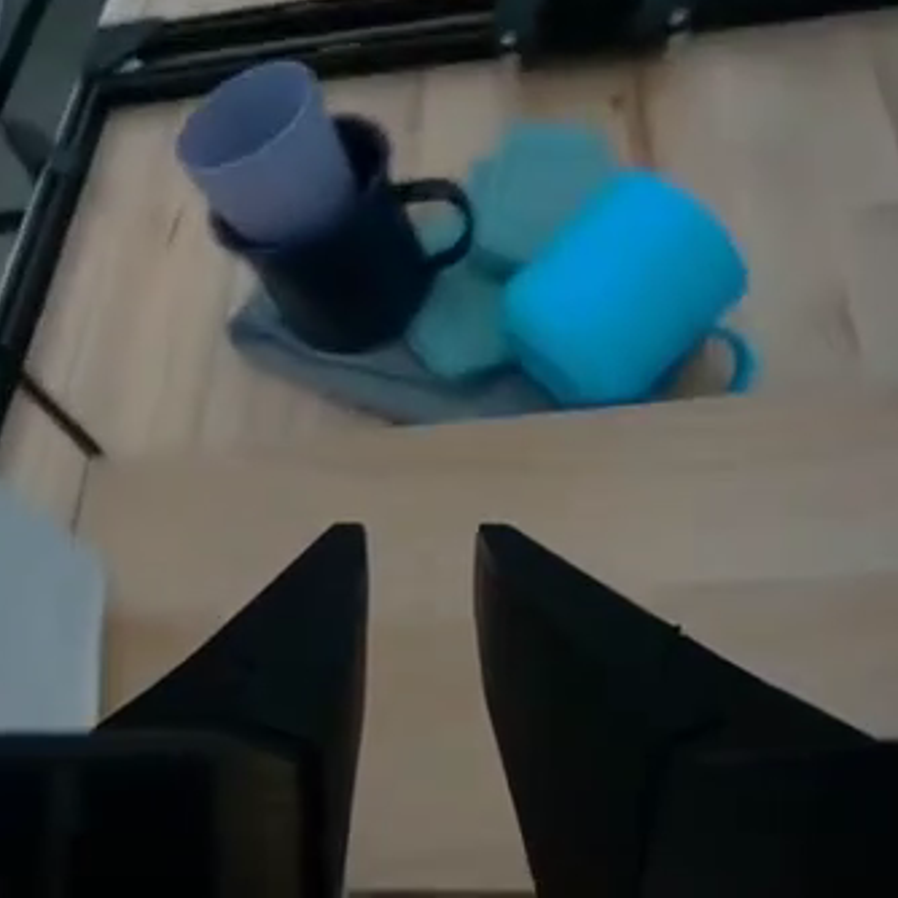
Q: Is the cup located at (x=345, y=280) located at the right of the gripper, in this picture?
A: No
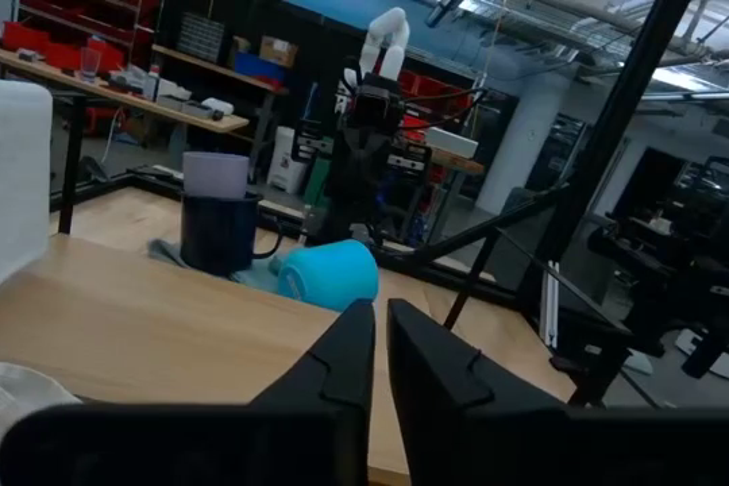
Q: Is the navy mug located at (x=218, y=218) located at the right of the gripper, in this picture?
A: No
